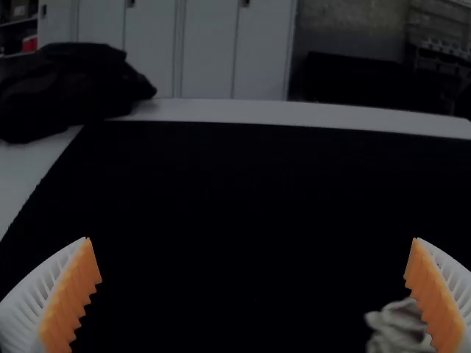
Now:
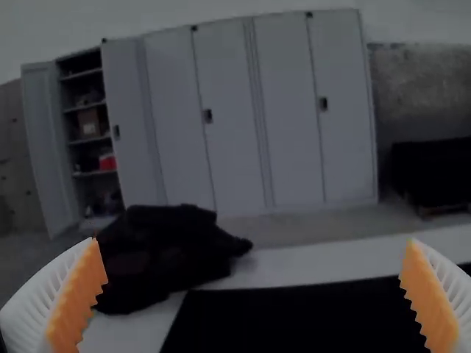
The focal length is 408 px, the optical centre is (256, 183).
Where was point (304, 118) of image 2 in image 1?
[224, 13]
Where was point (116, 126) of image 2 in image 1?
[44, 5]
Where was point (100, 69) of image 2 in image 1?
out of view
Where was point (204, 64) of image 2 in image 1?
out of view
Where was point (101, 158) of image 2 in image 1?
[24, 40]
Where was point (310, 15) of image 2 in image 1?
out of view
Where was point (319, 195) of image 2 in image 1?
[228, 89]
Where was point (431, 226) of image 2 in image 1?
hidden
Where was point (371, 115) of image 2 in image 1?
[292, 19]
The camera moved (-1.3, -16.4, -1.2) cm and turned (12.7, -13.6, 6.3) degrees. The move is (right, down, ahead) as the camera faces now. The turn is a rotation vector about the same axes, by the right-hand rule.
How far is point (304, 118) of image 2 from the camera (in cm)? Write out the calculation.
Match in image 1: (224, 13)
Lens distortion: too large to triangulate
Depth by eye ≈ 329.9 cm
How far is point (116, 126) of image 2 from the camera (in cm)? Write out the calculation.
Match in image 1: (44, 5)
Lens distortion: too large to triangulate
Depth by eye ≈ 310.1 cm
